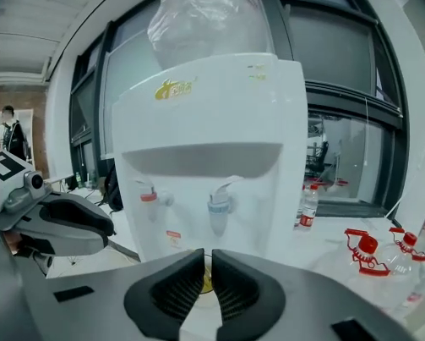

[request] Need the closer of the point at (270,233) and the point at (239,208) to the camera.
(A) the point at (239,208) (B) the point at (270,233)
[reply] B
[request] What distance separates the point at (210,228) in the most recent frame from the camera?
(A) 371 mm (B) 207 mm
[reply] B
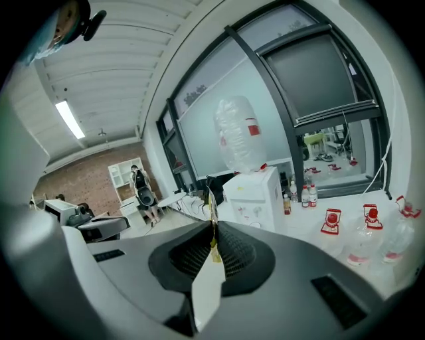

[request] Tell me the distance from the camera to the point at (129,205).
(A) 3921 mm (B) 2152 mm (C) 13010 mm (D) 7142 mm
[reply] B
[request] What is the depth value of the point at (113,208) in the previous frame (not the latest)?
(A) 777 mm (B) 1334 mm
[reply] A
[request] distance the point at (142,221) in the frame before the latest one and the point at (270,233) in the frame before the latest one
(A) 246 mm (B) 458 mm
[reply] A
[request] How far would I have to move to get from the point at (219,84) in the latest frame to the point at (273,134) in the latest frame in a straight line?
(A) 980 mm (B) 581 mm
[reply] A
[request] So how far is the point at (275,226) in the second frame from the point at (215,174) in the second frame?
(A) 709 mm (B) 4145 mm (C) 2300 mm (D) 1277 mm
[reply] D
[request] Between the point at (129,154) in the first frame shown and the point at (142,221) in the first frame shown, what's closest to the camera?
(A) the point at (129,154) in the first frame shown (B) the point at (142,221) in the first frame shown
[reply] A
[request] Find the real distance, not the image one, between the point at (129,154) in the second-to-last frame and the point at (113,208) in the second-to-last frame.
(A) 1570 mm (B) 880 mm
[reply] B
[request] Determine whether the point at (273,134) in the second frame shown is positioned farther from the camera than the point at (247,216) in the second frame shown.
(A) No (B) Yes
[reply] B
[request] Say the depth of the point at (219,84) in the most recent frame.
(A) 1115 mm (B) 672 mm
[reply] A
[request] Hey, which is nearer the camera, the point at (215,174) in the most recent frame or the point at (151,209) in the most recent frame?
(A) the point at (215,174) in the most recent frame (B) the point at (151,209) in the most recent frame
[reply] A
